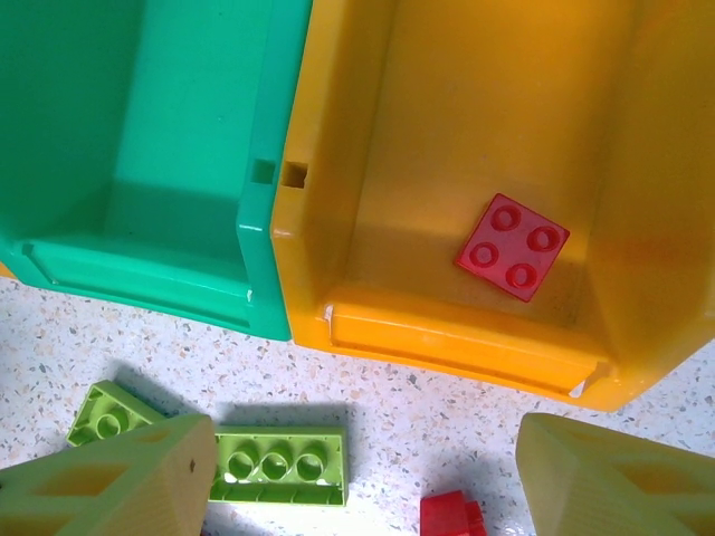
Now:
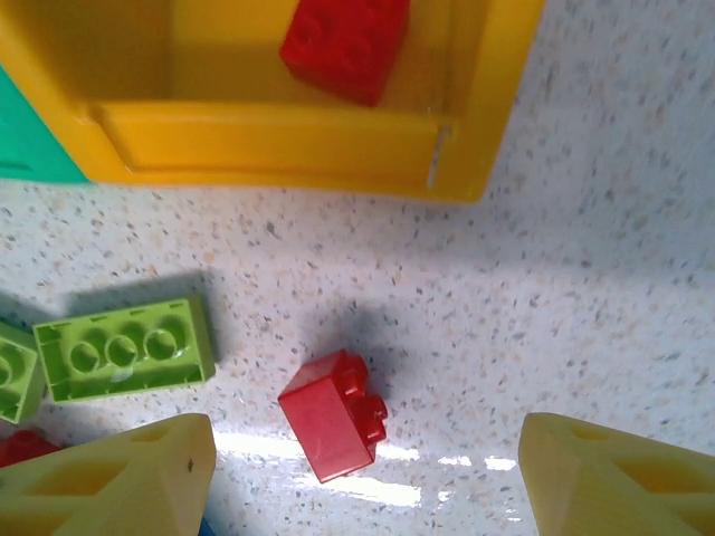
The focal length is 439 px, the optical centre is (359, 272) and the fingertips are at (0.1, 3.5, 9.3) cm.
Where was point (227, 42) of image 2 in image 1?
[402, 230]
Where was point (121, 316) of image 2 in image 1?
[278, 437]
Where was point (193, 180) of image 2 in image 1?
[380, 358]
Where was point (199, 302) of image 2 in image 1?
[345, 434]
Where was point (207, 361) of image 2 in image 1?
[346, 486]
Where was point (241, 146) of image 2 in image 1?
[432, 346]
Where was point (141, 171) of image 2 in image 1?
[339, 345]
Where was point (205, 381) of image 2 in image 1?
[344, 505]
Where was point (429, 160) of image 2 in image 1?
[580, 381]
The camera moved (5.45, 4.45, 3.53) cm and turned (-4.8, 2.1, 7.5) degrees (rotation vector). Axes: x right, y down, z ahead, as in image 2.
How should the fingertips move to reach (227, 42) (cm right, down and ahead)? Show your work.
Same point in image 1: (402, 230)
Lens distortion: small
Corrected for the turn = (402, 230) rotated by (4.8, -2.1, -7.5) degrees = (378, 188)
Shift in x = 378 - 227 = 151 px
Pixels from centre = 378 - 359 = 19 px
Depth = (focal length · move right - pixels from centre · move ahead) / shift = (439 · 5.45 - 19 · 3.53) / 151 = (2392.55 - 67.07) / 151 = 2325.48 / 151 = 15.4 cm
Right of the camera = (x - centre x) · depth / focal length = (227 - 359) · 15.4 / 439 = -4.6 cm
Down from the camera = (y - centre y) · depth / focal length = (42 - 272) · 15.4 / 439 = -8.1 cm
Offset = (right, down, depth) - fingertips = (-4.6, -8.1, 15.4) - (0.1, 3.5, 9.3) = (-4.7, -11.6, 6.1) cm
Would the fingertips close on that exact spot? no
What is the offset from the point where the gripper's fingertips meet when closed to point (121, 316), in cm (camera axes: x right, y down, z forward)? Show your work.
Same point in image 1: (278, 437)
Lens distortion: small
Corrected for the turn = (278, 437) rotated by (4.8, -2.1, -7.5) degrees = (283, 407)
Shift in x = 283 - 121 = 162 px
Pixels from centre = 283 - 359 = -76 px
Depth = (focal length · move right - pixels from centre · move ahead) / shift = (439 · 5.45 - (-76) · 3.53) / 162 = (2392.55 - (-268.28)) / 162 = 2660.83 / 162 = 16.4 cm
Right of the camera = (x - centre x) · depth / focal length = (121 - 359) · 16.4 / 439 = -8.9 cm
Down from the camera = (y - centre y) · depth / focal length = (316 - 272) · 16.4 / 439 = 1.6 cm
Offset = (right, down, depth) - fingertips = (-8.9, 1.6, 16.4) - (0.1, 3.5, 9.3) = (-9.0, -1.9, 7.1) cm
Would the fingertips close on that exact spot? no
